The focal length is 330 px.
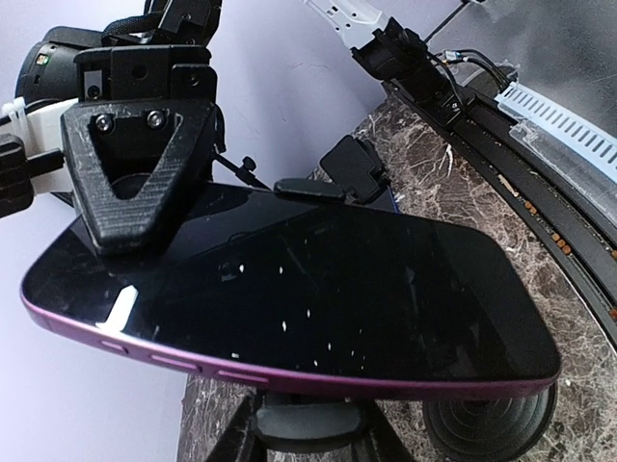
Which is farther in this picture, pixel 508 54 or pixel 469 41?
pixel 469 41

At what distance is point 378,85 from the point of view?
0.66 m

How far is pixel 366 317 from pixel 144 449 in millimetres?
699

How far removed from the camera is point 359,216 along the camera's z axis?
10.8 centimetres

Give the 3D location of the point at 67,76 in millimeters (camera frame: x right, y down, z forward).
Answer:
(-145, -97, 155)

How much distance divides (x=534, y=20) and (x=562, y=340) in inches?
18.35

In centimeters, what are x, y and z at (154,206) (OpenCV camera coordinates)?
(-3.9, -0.7, 8.3)

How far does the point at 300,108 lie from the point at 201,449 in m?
0.71

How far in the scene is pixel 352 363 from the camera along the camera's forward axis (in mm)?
62

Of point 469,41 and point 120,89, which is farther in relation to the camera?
point 469,41

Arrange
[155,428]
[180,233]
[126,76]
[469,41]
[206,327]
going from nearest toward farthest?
[206,327] < [180,233] < [126,76] < [469,41] < [155,428]

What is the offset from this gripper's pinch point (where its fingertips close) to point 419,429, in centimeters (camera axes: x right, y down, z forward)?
(10.0, 11.6, 14.5)

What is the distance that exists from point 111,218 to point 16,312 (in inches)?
28.41

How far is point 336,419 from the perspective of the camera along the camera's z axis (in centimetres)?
6.8

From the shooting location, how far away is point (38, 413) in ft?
1.37

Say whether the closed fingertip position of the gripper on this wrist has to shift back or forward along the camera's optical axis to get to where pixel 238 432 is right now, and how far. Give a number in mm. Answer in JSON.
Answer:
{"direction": "back", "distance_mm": 23}

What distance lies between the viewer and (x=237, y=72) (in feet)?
2.09

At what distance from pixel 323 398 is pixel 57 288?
6.8 centimetres

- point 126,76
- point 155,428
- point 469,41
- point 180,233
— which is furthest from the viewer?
point 155,428

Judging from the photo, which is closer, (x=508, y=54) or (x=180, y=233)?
(x=180, y=233)

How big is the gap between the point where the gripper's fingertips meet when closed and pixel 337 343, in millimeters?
41

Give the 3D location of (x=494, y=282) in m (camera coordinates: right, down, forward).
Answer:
(0.059, 0.015, 0.089)

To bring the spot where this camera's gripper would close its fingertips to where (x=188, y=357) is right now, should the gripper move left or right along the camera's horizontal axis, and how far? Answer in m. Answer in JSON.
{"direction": "left", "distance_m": 0.024}

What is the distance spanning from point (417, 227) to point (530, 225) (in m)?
0.22

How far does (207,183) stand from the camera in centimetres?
10.9

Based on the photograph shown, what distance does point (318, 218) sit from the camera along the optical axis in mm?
103

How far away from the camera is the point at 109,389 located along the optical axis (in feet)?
1.84
